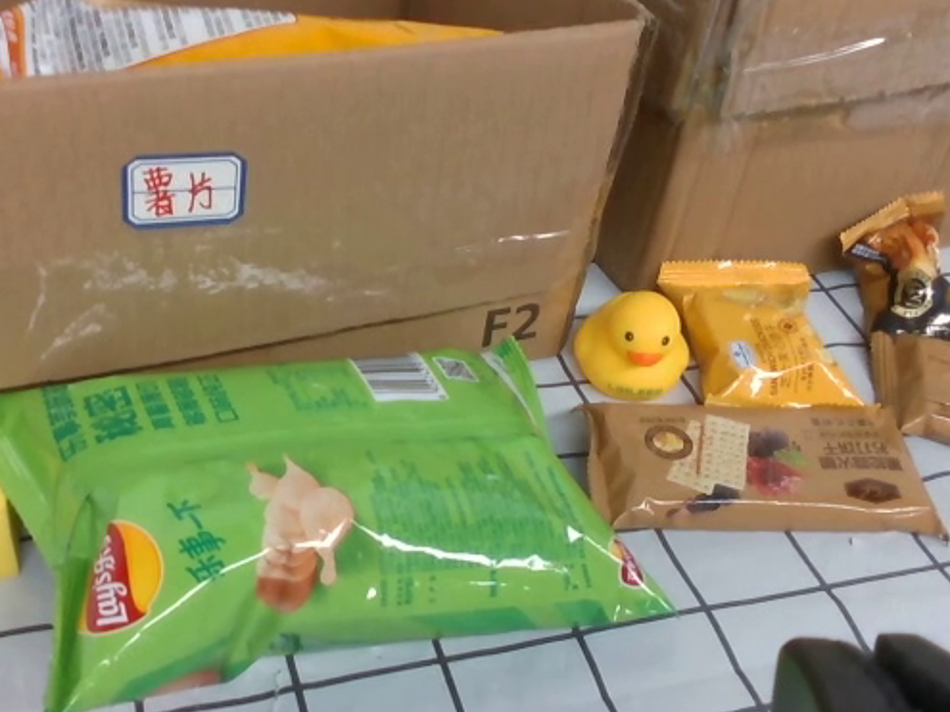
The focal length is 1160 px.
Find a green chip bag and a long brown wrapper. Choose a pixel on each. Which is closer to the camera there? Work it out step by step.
Green chip bag: pixel (227, 519), depth ≈ 33.7 cm
Long brown wrapper: pixel (670, 467), depth ≈ 44.1 cm
Comparison: 33.7 < 44.1
Answer: green chip bag
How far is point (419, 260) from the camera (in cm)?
42.8
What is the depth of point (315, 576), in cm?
34.1
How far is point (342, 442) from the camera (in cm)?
37.3
